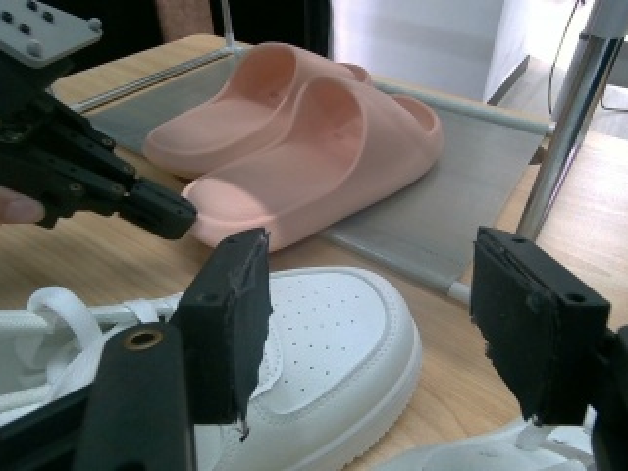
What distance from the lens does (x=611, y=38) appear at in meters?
0.150

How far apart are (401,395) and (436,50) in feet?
5.683

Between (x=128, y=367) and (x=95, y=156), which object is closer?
(x=128, y=367)

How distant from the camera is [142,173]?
39.1cm

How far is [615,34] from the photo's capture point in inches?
5.85

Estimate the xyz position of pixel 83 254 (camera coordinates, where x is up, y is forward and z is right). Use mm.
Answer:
(-13, 314, -166)

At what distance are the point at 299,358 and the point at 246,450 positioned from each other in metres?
0.039

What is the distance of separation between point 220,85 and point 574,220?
41.6 cm

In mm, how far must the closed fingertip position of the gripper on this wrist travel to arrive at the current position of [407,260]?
188

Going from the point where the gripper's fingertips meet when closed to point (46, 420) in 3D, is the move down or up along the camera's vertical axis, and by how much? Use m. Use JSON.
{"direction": "down", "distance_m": 0.021}

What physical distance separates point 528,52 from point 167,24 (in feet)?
5.719

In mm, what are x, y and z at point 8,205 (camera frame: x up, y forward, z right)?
(15, 214, -149)

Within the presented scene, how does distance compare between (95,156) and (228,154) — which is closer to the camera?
(95,156)

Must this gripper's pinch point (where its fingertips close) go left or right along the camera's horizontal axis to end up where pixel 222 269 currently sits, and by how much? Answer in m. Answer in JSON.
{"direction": "left", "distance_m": 0.032}

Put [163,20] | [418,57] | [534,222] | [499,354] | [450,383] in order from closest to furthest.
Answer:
[499,354] → [534,222] → [450,383] → [163,20] → [418,57]

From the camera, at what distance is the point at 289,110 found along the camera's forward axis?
0.385 meters

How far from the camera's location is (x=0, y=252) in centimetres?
32.0

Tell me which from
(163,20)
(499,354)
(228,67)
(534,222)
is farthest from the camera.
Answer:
(163,20)

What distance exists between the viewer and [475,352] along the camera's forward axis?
241 mm

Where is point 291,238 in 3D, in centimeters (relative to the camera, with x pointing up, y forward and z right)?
(-0.2, 29.4, -1.5)

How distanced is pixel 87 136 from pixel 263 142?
0.465 feet

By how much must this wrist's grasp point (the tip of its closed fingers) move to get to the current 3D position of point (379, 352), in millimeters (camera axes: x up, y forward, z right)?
(-45, 73, 14)

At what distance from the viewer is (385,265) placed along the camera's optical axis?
294 mm

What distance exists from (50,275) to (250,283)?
271mm

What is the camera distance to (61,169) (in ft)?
0.743

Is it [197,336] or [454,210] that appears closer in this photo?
[197,336]

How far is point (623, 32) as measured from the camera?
149 millimetres
